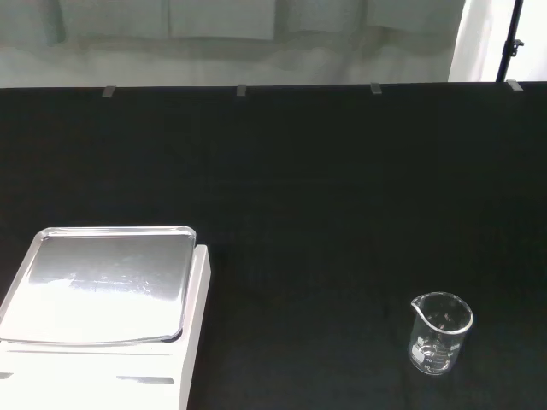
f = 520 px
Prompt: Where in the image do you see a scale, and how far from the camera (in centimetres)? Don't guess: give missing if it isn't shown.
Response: x=103, y=317, 53.6 centimetres

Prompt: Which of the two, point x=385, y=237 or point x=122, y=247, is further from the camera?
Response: point x=385, y=237

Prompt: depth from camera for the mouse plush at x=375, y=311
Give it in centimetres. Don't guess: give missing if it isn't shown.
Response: missing

